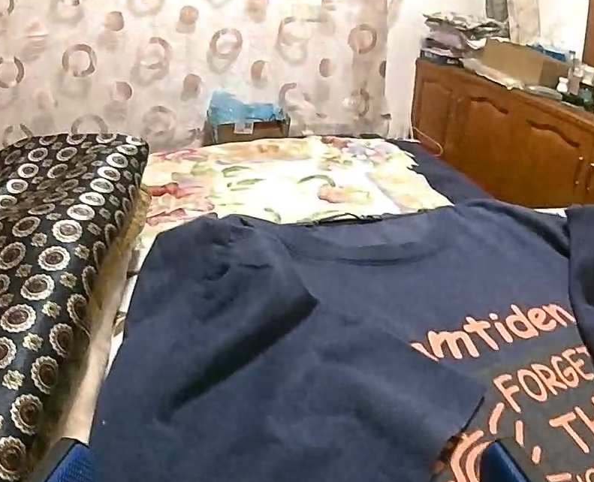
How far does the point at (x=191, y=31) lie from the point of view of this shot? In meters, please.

about 1.89 meters

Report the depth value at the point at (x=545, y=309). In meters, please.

about 0.31 meters

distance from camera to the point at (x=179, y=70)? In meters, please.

about 1.95 meters

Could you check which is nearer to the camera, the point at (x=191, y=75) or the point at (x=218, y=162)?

the point at (x=218, y=162)

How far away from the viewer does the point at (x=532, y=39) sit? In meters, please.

about 1.89 meters

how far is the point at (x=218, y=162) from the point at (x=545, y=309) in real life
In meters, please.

about 1.09 meters

